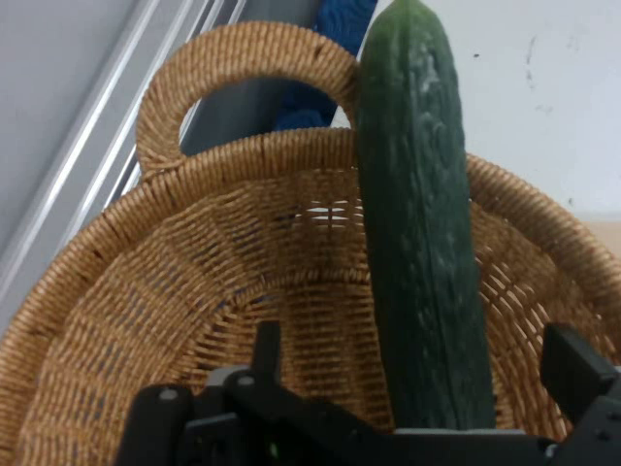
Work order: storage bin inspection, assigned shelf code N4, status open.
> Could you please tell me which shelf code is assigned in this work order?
Shelf code N4
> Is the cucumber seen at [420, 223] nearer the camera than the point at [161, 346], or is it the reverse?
The cucumber seen at [420, 223] is nearer the lens.
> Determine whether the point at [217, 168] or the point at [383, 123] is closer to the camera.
The point at [383, 123] is closer to the camera.
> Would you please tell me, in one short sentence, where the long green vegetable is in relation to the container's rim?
The vegetable extends across the rim, with its upper end beyond the container's edge.
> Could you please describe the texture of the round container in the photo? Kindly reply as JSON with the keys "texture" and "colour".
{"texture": "woven", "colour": "brown"}
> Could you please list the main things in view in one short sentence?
In view are a cucumber, a wicker basket with a looped handle, black gripper parts, some blue material and a pale surface.
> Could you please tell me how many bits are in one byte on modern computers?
Eight bits
